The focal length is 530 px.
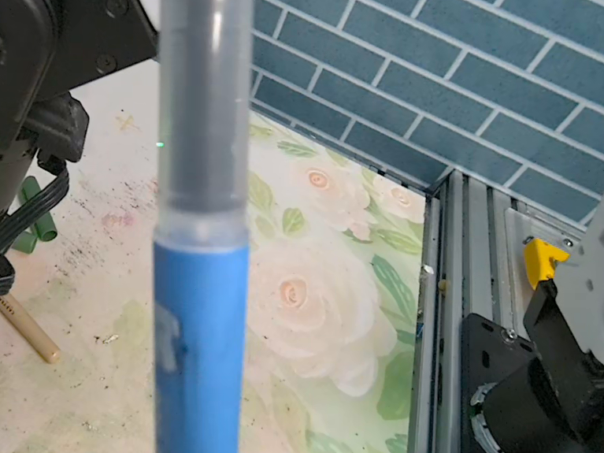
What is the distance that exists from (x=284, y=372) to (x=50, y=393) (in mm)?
164

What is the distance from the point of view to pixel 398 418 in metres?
0.418

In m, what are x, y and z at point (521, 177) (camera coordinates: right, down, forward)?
(0.233, -0.053, 0.652)

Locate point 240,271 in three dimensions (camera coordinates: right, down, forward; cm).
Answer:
(-0.8, 0.5, 6.1)

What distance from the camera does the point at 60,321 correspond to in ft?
1.107

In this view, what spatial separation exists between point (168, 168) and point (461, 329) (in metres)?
0.472

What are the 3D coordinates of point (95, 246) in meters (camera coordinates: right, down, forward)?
(-0.160, 0.016, 0.384)

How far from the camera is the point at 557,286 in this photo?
0.364 metres

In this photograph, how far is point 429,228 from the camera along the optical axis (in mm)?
582

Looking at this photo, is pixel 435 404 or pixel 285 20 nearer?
pixel 435 404

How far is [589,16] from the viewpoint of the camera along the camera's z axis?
1.758ft

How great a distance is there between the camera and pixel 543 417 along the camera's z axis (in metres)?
0.389

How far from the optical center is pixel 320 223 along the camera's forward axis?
51.1cm

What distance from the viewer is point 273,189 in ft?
1.680

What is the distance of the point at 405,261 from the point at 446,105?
18.5 cm

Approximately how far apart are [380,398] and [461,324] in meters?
0.117

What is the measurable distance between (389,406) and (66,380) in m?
0.234

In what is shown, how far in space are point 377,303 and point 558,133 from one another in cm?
28.2

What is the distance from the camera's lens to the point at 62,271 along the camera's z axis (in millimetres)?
360
